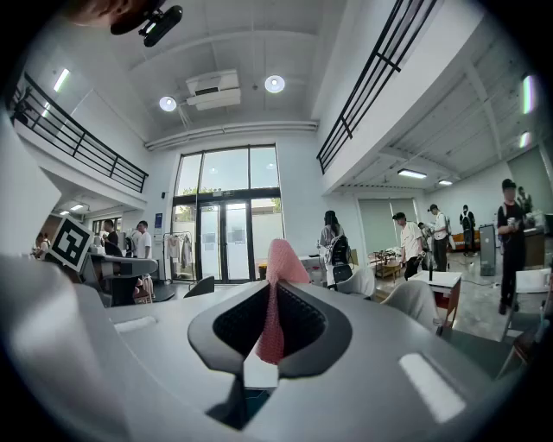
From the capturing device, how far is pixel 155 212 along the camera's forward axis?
322.1cm

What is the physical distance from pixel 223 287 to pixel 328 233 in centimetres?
286.4

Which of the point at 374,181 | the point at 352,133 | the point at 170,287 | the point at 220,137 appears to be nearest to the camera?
the point at 352,133

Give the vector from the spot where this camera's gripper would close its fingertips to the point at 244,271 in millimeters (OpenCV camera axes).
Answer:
(-805, 1377, 3182)

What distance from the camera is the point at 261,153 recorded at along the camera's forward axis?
3.97 m

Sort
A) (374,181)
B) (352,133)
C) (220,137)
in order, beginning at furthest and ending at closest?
(220,137)
(374,181)
(352,133)

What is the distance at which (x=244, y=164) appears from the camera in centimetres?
386.9

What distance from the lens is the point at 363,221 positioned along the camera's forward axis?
3404 millimetres

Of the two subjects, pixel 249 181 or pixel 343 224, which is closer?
pixel 343 224

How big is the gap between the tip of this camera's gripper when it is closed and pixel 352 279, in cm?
146.3

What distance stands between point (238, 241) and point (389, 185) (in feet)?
16.10

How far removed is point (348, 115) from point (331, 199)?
2099 mm

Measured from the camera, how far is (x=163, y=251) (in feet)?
9.92

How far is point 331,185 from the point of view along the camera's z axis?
9.363ft

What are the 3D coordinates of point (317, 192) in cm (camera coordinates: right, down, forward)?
(117.1, -70.4, 345.1)

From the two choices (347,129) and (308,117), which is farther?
(308,117)

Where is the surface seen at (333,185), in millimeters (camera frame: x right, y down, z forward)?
(1359, -749, 2811)

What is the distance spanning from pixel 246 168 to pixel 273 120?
1.78 metres

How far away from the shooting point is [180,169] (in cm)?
377.9

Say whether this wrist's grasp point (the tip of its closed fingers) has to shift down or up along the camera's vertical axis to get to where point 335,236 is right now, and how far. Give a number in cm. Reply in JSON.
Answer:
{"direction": "down", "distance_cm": 21.2}

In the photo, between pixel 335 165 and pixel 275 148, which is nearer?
pixel 335 165

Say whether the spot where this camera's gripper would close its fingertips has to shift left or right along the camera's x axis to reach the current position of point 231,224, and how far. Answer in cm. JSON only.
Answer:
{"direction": "left", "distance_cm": 119.8}

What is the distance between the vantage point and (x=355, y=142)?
182.1 centimetres

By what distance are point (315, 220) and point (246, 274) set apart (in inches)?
91.09

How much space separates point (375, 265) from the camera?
10.222ft

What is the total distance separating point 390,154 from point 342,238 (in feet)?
5.55

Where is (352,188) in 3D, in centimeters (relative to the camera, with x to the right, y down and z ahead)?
(230.5, -86.0, 348.2)
